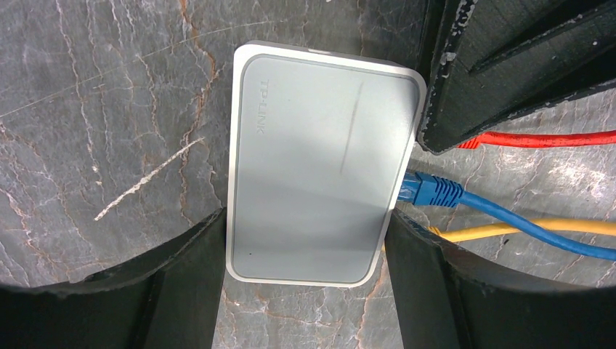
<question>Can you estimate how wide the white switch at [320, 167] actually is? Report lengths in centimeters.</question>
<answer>Approximately 6.9 cm.</answer>
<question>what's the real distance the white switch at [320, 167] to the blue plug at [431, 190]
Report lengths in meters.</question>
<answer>It's about 0.053 m.</answer>
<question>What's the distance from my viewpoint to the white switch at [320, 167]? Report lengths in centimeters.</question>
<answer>12.2 cm.</answer>
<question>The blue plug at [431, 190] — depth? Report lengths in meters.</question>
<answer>It's about 0.139 m away.</answer>
